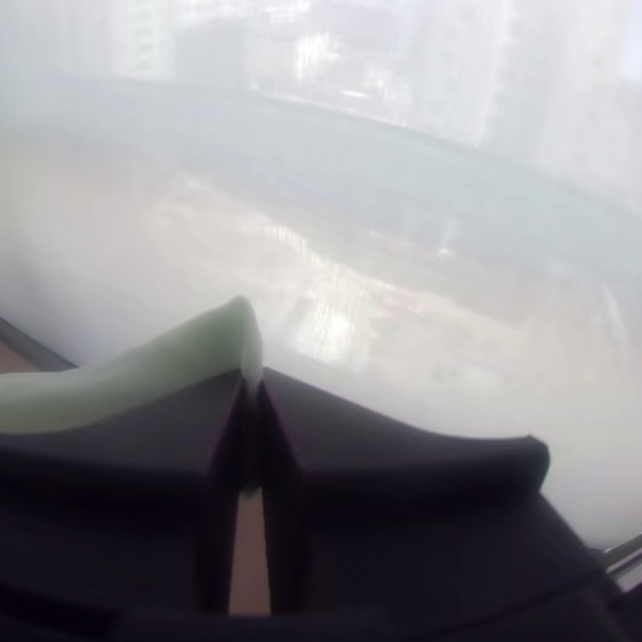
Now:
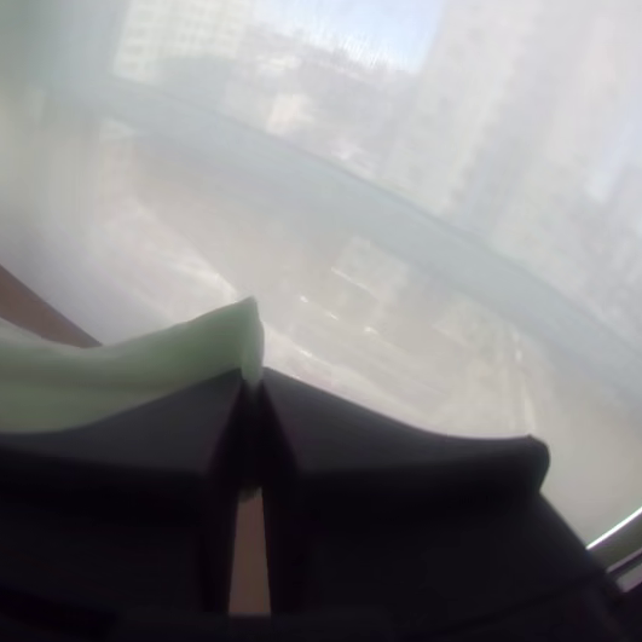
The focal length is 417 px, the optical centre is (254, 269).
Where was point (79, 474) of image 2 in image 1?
on the gripper
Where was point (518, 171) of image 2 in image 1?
[554, 64]
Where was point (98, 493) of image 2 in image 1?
on the gripper
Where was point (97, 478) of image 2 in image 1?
on the gripper
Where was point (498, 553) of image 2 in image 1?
on the gripper
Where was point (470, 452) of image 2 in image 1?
on the gripper
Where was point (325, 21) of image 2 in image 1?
out of view
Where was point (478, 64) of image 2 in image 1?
out of view
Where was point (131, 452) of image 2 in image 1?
on the gripper
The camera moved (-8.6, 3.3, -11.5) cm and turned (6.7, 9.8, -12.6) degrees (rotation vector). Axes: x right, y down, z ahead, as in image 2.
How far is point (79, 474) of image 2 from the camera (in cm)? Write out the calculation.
Same point in image 1: it moves with the camera, so can't triangulate
Depth ≈ 3.6 cm
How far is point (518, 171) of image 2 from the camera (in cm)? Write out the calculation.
Same point in image 1: (554, 64)
Lens distortion: too large to triangulate
Depth ≈ 38.3 cm
